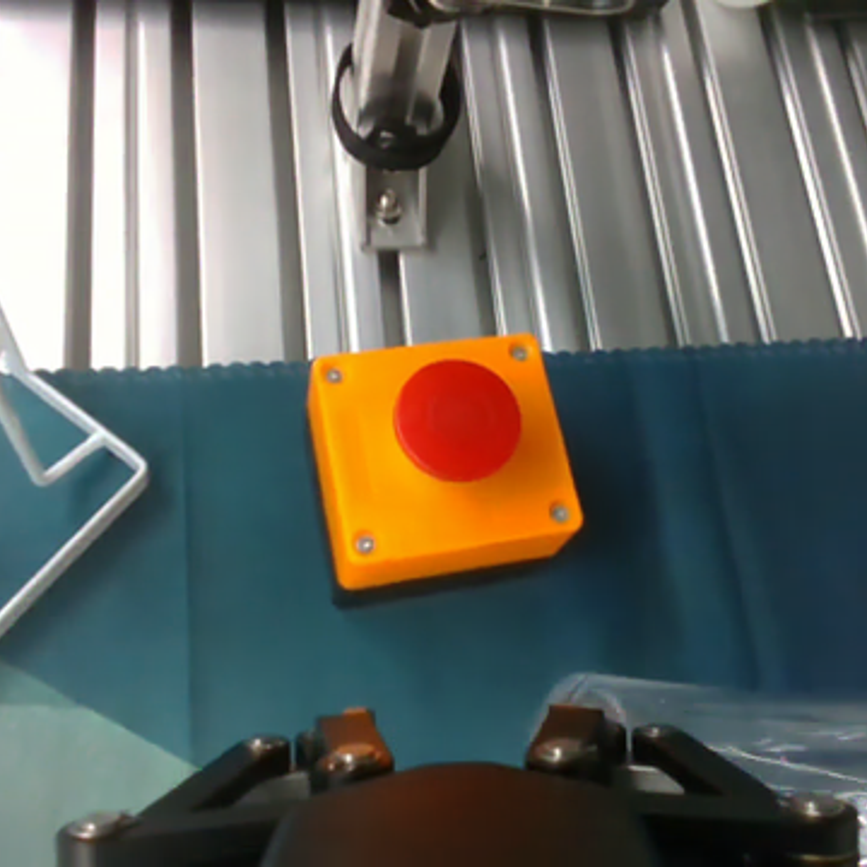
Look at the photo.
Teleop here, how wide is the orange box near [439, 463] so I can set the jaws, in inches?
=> 3.2
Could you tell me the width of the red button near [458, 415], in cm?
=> 3.9
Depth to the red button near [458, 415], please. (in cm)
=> 33.1
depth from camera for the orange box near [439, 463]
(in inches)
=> 12.8
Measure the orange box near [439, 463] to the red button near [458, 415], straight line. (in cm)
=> 1.7
